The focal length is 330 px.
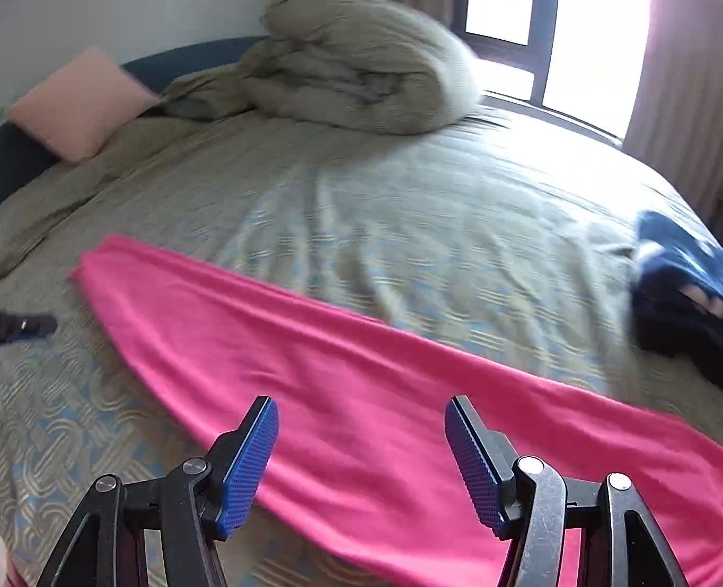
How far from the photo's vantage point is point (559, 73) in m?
1.597

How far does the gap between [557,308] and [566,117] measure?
2.264 m

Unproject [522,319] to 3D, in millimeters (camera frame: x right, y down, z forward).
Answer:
(163, 24, 303)

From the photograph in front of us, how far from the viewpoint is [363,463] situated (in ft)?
0.621

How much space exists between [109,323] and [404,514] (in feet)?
1.111

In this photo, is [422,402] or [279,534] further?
[422,402]

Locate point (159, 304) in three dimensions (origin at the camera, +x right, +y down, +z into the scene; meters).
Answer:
(-0.220, 0.008, 0.307)

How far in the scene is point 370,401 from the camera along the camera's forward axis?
0.226 m

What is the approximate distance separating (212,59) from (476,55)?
5.811 feet

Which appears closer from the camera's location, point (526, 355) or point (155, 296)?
point (526, 355)

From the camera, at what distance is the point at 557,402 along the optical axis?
0.676 feet

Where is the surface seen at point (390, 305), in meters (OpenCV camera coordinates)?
(0.028, 0.012, 0.312)

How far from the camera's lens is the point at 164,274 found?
0.344 metres

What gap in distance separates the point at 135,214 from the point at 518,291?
601 millimetres

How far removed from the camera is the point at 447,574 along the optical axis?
0.130 m

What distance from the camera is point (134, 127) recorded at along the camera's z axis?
66.7 cm

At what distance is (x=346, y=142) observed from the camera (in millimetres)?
660

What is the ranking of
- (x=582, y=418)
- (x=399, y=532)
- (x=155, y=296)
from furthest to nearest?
1. (x=155, y=296)
2. (x=582, y=418)
3. (x=399, y=532)

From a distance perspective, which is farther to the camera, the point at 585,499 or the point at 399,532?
the point at 399,532

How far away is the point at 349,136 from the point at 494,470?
74.4 centimetres

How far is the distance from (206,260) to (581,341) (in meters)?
0.434

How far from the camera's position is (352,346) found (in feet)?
0.847

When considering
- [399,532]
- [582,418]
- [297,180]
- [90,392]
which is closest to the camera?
[399,532]
